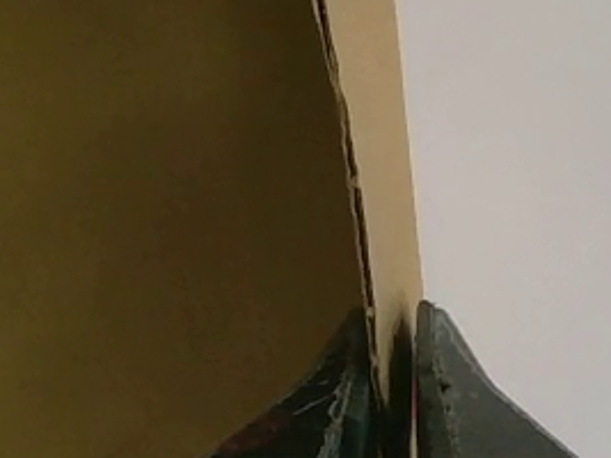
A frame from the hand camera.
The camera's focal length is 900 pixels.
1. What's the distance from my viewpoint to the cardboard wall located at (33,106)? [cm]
Depth: 17.6 cm.
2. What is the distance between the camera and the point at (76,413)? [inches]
Approximately 7.1 in.
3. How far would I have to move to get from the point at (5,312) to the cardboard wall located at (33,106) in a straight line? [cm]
Straight line: 4.0 cm.
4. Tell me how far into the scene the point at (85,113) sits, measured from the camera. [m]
That's 0.175 m.
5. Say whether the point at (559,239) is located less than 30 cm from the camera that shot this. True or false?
False.
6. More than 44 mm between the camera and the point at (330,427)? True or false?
True.
